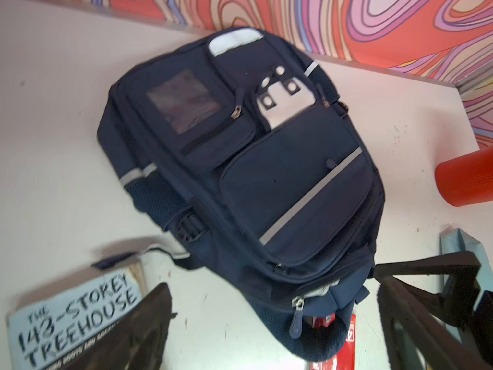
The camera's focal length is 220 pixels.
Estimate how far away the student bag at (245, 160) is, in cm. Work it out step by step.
True size ~ 44.2 cm
Endpoints: (168, 52), (352, 310)
Size in pixels = sqrt((352 - 168)**2 + (310 - 52)**2) = 317 px
Depth = focal length * true size / size in pixels = 220 * 44.2 / 317 = 30.7 cm
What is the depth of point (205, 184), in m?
0.281
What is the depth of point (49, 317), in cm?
24.0
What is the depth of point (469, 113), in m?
0.703
